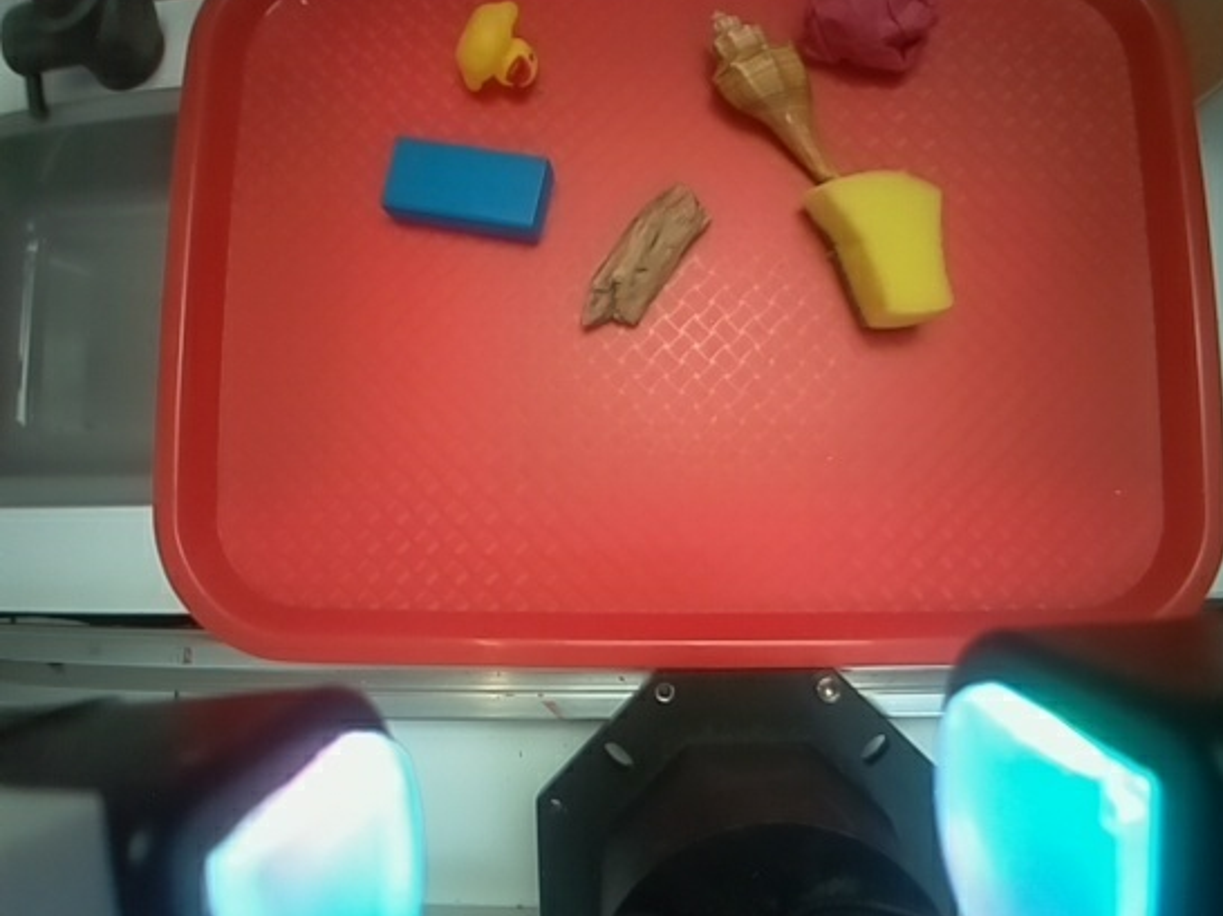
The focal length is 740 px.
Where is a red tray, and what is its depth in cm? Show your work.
Position in the image: (693, 583)
Edge pixels: (166, 298), (1212, 298)
Span in pixels = 1212 − 166 = 1046 px
Actual span ≈ 40.9 cm
Depth = focal length × actual span ÷ span in pixels = 740 × 40.9 ÷ 1046 = 28.9 cm
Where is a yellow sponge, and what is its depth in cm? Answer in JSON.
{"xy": [883, 247], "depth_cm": 25.9}
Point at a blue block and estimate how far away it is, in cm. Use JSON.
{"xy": [467, 187], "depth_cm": 27.6}
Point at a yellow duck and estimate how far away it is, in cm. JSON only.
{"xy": [496, 48], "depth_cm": 27.2}
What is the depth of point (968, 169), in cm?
29.3
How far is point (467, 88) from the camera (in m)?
0.293
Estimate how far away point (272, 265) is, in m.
0.286
